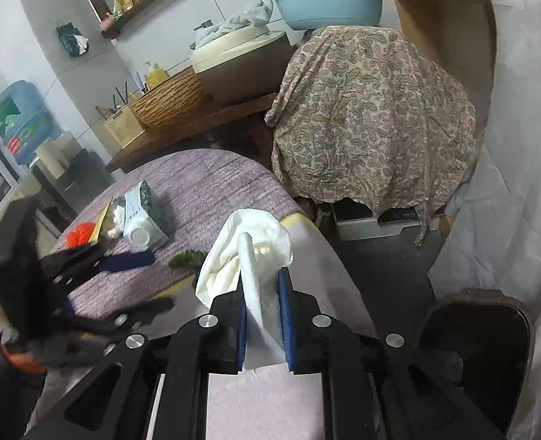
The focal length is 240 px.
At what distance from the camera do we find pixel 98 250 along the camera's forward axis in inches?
7.99

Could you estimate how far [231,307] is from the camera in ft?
0.294

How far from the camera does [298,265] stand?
200 mm

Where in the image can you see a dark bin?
(474, 357)

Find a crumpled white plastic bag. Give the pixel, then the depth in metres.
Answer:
[248,251], 0.115 metres

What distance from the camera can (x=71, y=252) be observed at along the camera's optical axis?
0.183m

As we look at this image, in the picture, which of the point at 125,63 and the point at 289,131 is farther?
the point at 125,63

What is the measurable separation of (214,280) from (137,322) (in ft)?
0.272

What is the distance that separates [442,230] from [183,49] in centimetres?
135.5

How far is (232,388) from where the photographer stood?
0.148 metres

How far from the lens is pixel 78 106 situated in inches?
27.17

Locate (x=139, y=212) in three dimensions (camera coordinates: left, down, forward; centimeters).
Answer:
(16.6, -0.9, 27.3)

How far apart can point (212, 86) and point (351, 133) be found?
0.384 m

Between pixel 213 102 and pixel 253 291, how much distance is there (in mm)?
743

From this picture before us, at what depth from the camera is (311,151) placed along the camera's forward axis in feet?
2.077

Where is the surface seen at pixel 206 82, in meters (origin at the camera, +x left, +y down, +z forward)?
(0.164, -0.359, 0.539)

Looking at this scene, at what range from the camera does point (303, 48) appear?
1.537ft

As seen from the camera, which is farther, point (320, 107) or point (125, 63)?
point (125, 63)

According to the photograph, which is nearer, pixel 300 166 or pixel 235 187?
pixel 235 187
